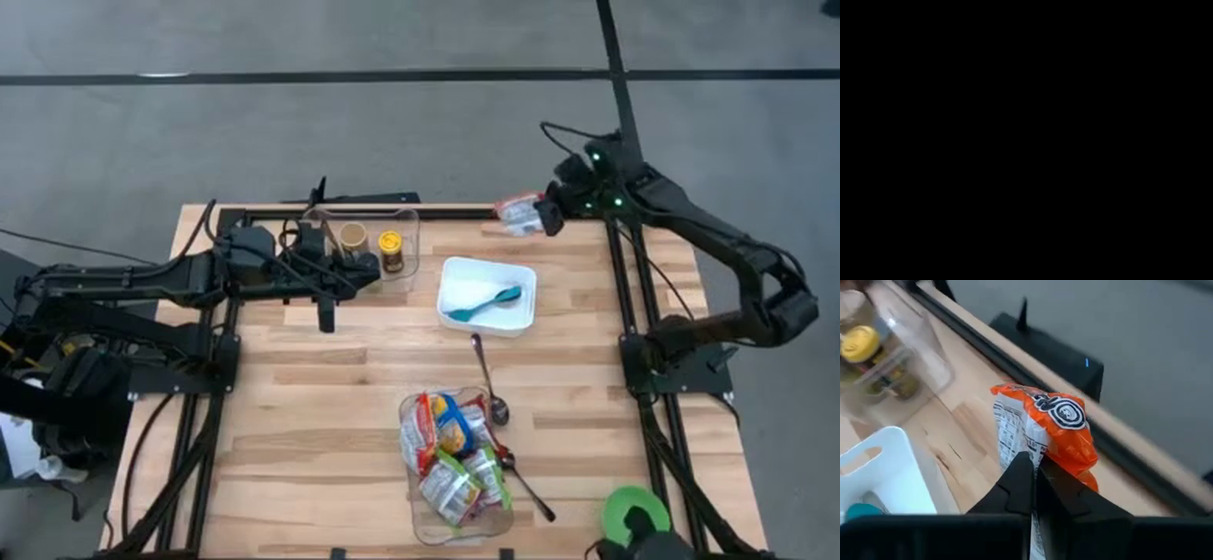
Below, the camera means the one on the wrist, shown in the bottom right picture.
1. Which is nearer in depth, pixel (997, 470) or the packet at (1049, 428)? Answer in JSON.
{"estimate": "packet at (1049, 428)"}
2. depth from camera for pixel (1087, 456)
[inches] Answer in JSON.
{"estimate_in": 3.9}
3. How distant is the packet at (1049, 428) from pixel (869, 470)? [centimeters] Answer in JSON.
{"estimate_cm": 27.8}
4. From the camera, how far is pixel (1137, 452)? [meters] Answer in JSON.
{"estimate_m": 0.271}
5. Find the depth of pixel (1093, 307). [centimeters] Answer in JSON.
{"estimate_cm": 159.9}
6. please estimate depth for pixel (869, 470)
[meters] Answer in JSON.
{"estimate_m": 0.286}
